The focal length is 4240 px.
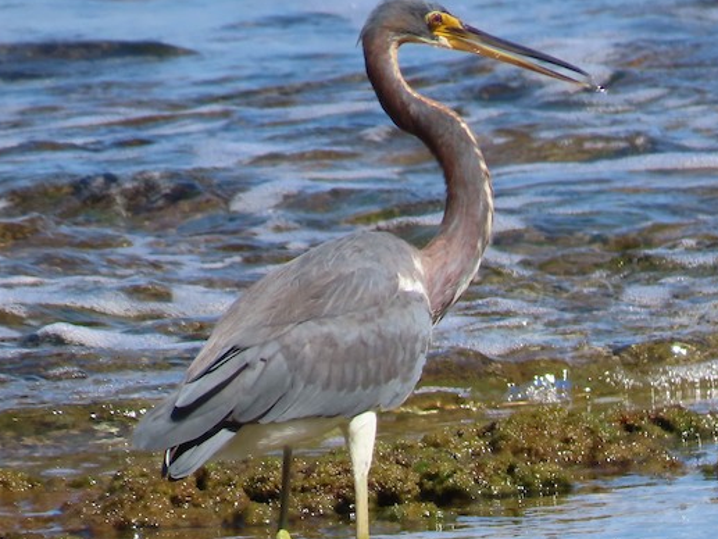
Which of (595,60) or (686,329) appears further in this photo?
(595,60)

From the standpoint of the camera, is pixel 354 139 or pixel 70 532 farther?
pixel 354 139

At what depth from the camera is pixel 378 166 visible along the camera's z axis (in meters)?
28.7

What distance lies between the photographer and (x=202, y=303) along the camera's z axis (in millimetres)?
21767

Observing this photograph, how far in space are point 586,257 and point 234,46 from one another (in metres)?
14.1

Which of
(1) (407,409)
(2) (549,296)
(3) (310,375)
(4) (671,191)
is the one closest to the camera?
(3) (310,375)

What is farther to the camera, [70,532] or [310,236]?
[310,236]

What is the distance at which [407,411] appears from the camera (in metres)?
17.8

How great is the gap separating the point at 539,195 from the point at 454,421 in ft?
29.7

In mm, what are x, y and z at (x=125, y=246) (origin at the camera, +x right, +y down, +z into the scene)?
(-1339, -131, 24373)

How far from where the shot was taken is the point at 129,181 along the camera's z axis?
26.9 metres

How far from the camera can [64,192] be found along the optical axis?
87.0ft

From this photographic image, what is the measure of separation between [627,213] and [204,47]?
40.6ft

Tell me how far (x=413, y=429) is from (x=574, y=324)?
3271 mm

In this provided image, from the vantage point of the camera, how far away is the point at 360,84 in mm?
33706

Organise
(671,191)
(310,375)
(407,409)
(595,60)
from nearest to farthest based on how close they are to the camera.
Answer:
(310,375) → (407,409) → (671,191) → (595,60)

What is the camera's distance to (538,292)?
21.7 meters

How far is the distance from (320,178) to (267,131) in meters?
2.82

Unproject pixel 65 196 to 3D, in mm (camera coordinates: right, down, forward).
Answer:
(-1820, -453, 26384)

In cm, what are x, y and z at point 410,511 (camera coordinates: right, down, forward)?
(17, 81, 1419)

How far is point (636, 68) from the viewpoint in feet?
111

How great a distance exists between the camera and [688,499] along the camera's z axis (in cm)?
1413

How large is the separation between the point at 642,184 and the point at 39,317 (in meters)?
6.31
